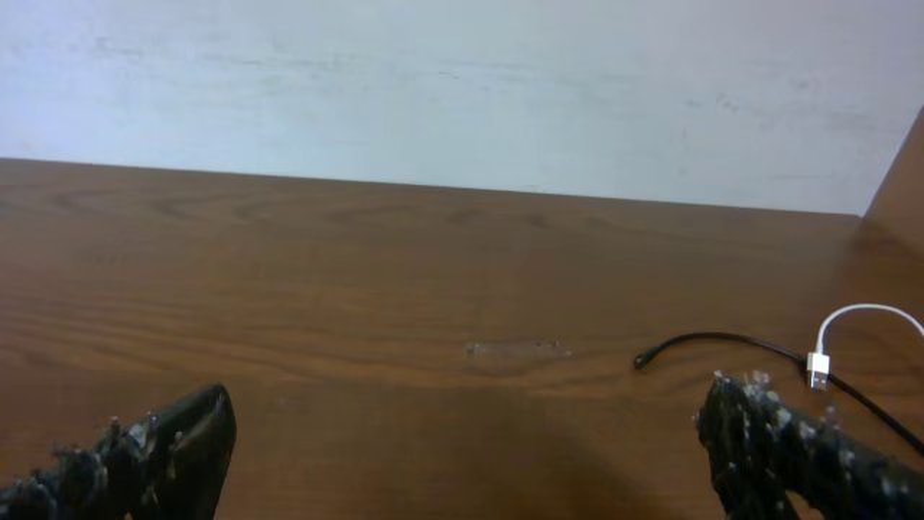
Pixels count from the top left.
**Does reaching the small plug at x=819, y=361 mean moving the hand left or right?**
right

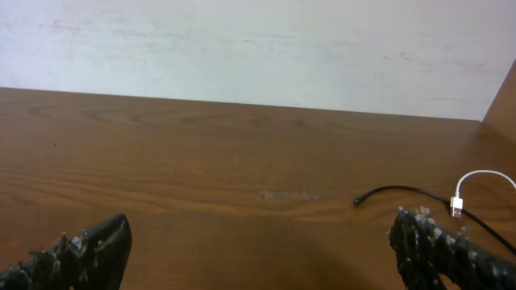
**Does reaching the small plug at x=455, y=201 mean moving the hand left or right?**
right

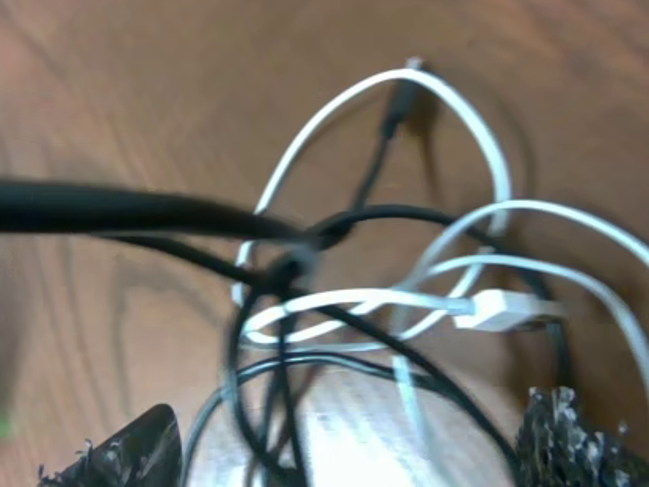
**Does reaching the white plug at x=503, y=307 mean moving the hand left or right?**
right

